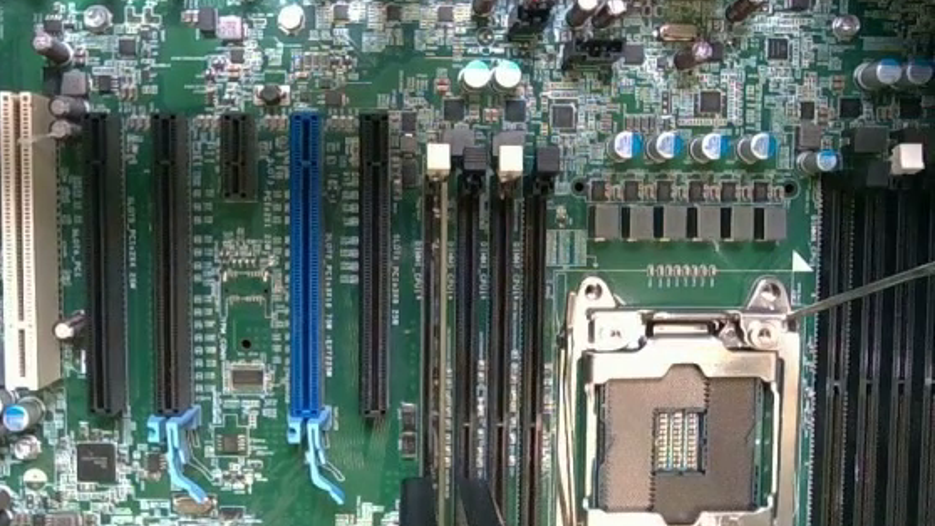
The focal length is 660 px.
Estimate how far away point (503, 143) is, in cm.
20.1
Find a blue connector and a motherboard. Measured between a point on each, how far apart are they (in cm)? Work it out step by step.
Blue connector: at (307, 414), depth ≈ 19.7 cm
Motherboard: at (310, 243), depth ≈ 19.6 cm
Gap across the image ≈ 5.1 cm
Depth gap = 19.7 − 19.6 = 0.1 cm
Distance = √(gap across the image² + depth gap²) = √(5.1² + 0.1²) = 5.1 cm
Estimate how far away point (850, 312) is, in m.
0.207
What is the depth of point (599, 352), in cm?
20.4
